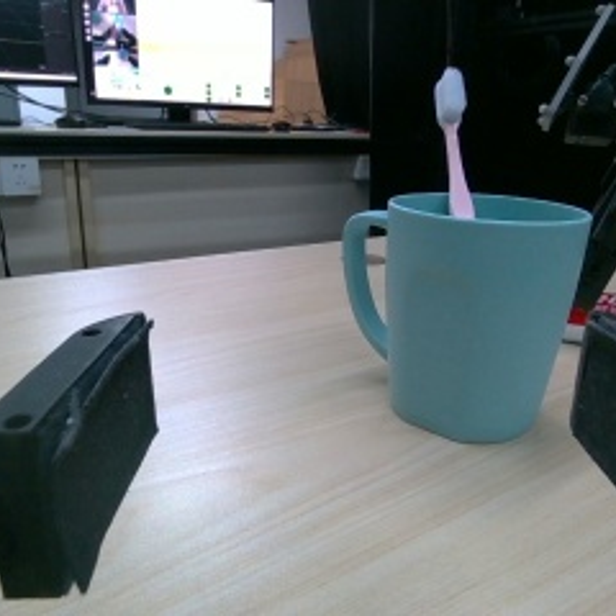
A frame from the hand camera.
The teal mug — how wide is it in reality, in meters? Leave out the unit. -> 0.11
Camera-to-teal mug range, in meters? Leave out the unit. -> 0.22
